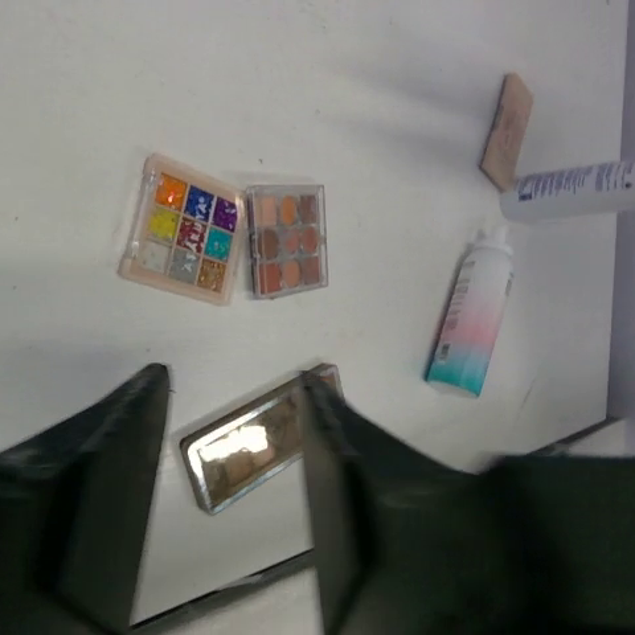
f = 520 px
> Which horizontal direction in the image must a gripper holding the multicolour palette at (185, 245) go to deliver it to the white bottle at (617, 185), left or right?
right
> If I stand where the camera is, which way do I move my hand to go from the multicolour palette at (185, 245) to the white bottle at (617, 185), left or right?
right
